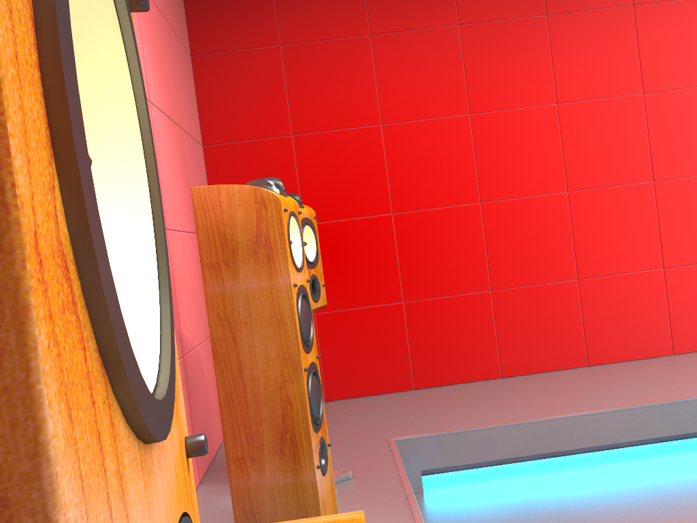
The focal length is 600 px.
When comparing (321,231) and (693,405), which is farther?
(321,231)

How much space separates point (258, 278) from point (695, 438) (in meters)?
2.41

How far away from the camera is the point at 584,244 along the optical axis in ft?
11.2

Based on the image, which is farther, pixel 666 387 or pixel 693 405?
pixel 666 387

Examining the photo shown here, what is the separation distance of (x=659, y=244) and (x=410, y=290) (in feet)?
4.74

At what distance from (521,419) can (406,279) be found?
1050 mm

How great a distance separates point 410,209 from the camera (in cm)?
338

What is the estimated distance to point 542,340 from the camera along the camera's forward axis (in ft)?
11.2

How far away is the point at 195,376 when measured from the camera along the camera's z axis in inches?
98.4

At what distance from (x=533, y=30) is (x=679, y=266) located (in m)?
1.57

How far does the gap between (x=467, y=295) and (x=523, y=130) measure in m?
0.98

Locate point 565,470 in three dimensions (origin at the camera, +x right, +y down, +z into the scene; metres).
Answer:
(0.96, 0.92, 2.66)

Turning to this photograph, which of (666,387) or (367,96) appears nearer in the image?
(666,387)

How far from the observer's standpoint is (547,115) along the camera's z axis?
340cm

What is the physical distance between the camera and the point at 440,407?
299 centimetres

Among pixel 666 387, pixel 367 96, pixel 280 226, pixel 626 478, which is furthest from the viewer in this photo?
pixel 367 96

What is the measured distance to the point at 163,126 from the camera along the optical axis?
98.3 inches

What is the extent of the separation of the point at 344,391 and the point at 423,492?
90cm

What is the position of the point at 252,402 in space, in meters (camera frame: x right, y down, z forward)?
(-0.24, 0.36, 1.53)

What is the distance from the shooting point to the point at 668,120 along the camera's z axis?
343 cm

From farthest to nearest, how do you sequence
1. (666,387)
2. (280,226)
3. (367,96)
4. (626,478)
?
(367,96) > (666,387) > (626,478) > (280,226)

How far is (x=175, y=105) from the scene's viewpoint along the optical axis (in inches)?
109

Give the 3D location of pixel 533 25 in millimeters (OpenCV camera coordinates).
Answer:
(1038, -1325, 3390)
